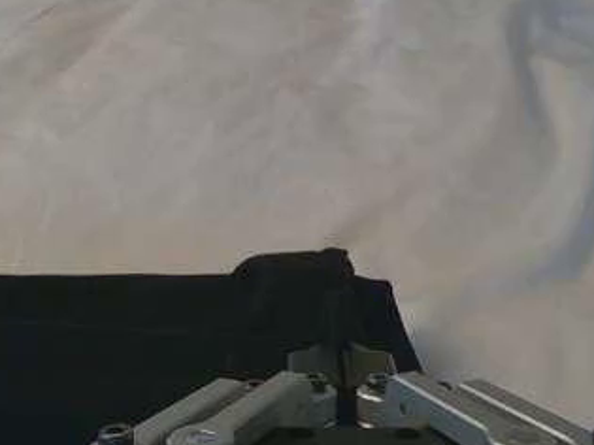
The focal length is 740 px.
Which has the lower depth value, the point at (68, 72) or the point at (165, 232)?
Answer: the point at (165, 232)
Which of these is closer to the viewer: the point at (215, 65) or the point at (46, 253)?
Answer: the point at (46, 253)
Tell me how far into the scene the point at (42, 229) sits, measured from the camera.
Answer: about 45.6cm
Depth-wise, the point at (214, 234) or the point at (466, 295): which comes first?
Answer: the point at (466, 295)
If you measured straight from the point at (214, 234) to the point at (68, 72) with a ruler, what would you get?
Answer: about 35.3cm
